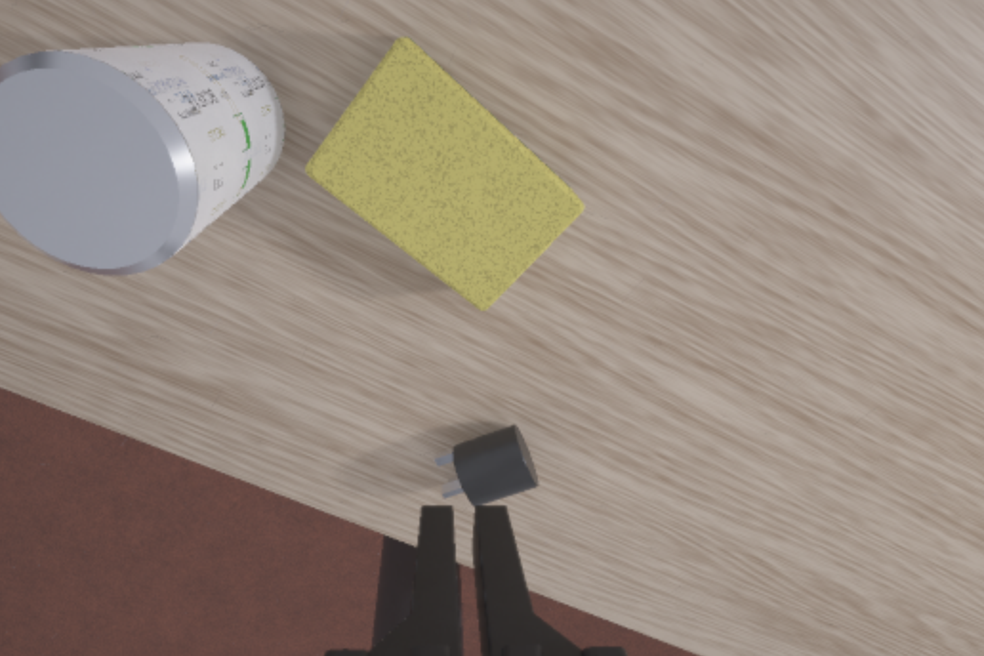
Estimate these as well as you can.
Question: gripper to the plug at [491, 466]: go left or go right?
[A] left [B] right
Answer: B

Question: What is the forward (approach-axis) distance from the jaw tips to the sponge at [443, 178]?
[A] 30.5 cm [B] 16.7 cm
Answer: B

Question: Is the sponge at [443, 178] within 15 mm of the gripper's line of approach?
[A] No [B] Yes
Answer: A

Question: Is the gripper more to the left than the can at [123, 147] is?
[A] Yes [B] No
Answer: B

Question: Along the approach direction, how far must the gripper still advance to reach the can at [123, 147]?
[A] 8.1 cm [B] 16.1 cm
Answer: A

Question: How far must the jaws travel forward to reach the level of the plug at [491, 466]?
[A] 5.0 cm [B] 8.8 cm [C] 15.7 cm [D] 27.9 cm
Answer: C

